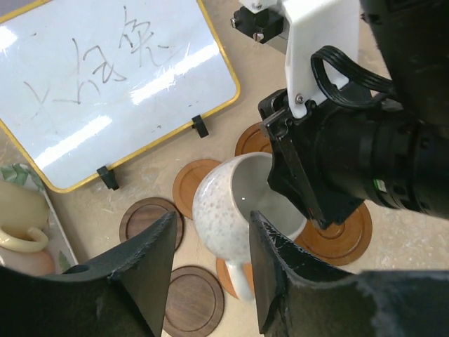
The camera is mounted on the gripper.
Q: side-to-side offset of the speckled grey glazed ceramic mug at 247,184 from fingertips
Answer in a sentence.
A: To line the gripper up with the speckled grey glazed ceramic mug at 247,184, it needs to move 29 mm to the right.
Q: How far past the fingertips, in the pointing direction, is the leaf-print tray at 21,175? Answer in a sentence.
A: In the gripper's forward direction, the gap from the tips to the leaf-print tray at 21,175 measures 188 mm.
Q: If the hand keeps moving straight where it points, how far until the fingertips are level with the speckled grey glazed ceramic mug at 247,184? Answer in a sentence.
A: Measured along the approach axis, the fingertips are short of the speckled grey glazed ceramic mug at 247,184 by 99 mm.
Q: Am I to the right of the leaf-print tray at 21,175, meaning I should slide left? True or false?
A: True.
